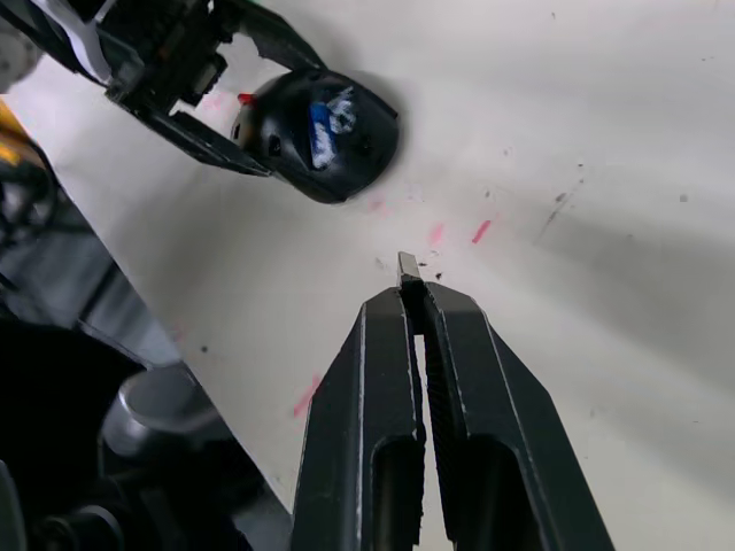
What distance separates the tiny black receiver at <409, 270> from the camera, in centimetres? 10.2 centimetres, roughly.
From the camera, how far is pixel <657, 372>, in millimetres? About 132 millimetres.
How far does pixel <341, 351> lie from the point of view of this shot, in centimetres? Looks like 7.4 centimetres.
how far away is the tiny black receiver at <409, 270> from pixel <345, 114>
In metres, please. About 0.124 metres apart.
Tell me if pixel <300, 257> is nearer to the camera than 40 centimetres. Yes.
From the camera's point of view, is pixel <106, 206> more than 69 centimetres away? No.
